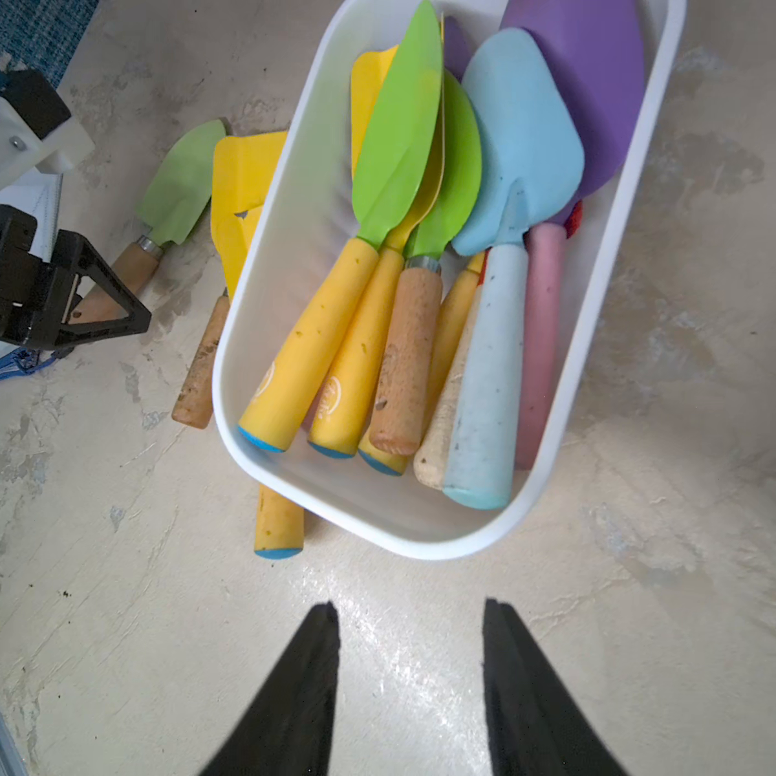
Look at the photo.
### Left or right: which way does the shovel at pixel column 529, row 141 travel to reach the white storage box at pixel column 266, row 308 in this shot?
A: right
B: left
B: left

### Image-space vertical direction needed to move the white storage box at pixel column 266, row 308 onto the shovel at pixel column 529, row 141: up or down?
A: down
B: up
B: up

